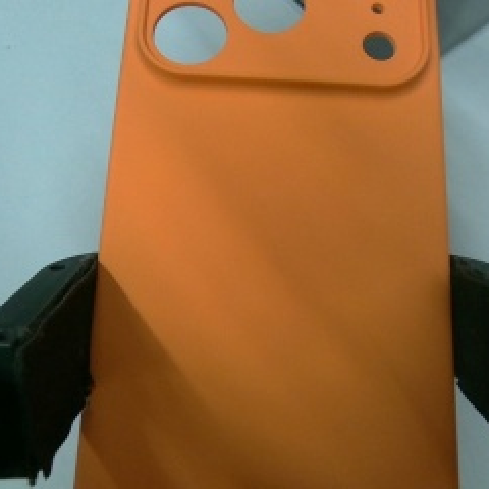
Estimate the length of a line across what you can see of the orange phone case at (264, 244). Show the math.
True span ≈ 6.5 cm
Edges: (102, 244), (447, 244)
Apparent span = 447 − 102 = 345 px
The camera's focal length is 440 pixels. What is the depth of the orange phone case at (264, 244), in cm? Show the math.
Distance = focal length × true span / apparent span = 440 × 6.5 / 345 = 8.3 cm
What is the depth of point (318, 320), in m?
0.080
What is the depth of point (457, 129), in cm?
15.9
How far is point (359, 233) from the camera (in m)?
0.083
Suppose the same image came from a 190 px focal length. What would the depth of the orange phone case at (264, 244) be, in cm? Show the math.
Distance = focal length × true span / apparent span = 190 × 6.5 / 345 = 3.6 cm
